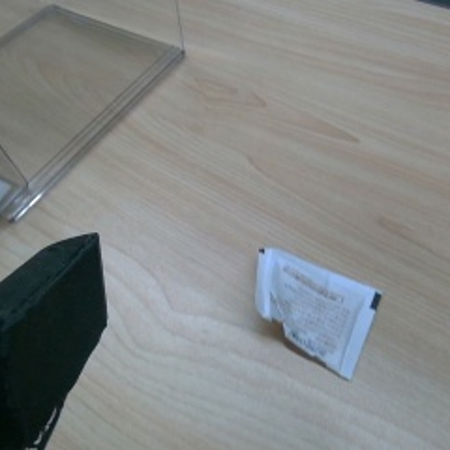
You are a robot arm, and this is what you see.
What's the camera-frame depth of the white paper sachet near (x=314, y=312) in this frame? 8.0 inches
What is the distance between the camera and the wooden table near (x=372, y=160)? 10.4 inches
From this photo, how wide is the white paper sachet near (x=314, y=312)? 2.4 inches
